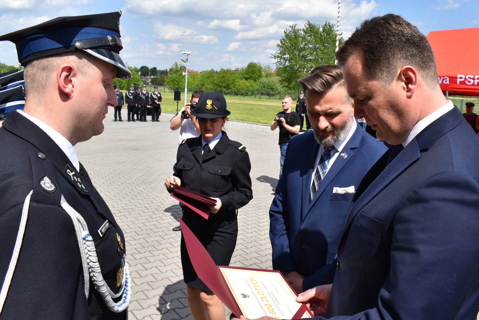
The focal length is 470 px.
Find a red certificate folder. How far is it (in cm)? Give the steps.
Location: (193, 200)
Endpoints: (173, 189), (210, 210)
Span in pixels = √((210 - 173)² + (210 - 189)²) = 43 px
Actual span ≈ 28.2 cm
Distance = focal length · actual span / span in pixels = 470 · 28.2 / 43 = 308.2 cm
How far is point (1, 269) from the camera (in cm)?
182.7
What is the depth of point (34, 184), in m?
1.91
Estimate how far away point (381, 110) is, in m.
2.08
